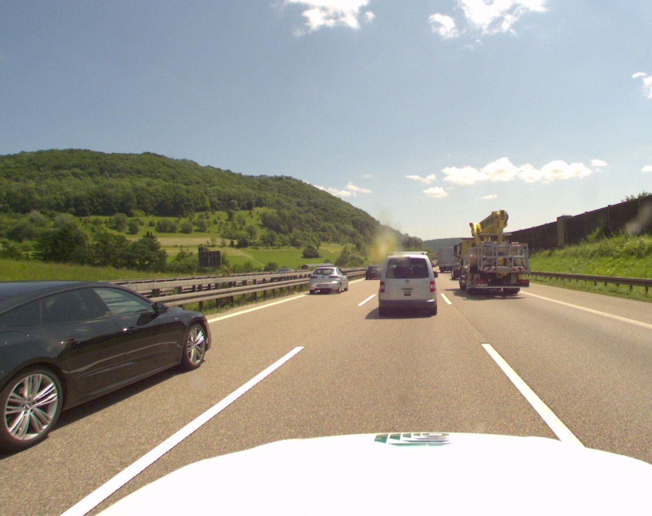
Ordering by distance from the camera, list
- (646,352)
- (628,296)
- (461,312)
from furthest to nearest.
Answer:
(628,296)
(461,312)
(646,352)

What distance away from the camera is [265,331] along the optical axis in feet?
36.3

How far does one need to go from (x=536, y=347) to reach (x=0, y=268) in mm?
41736

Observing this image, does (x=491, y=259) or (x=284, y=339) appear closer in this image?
(x=284, y=339)

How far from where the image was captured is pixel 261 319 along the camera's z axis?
44.9 feet

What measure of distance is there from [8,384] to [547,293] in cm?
2041

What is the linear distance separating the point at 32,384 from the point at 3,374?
0.22m

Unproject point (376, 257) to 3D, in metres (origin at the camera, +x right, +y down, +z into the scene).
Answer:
(8.90, 0.00, 77.20)

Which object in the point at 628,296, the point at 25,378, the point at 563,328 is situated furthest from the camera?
the point at 628,296

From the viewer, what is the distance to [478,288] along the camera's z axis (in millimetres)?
20664

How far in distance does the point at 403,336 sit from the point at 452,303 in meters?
8.00

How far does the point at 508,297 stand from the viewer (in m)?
18.4

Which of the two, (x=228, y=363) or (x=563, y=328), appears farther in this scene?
(x=563, y=328)

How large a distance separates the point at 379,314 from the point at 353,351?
5.18m

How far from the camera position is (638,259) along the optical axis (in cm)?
2404

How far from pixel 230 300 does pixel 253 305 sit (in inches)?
48.1

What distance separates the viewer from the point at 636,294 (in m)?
15.7

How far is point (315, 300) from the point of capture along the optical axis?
20458 mm

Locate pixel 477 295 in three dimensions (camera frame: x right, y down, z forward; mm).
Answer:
(6554, 1609, 18867)

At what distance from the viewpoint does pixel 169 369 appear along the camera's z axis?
6739 mm

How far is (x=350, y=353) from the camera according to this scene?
314 inches

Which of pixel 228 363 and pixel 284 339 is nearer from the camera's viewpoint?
pixel 228 363

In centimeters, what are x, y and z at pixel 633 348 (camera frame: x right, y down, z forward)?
(516, 151, 693)
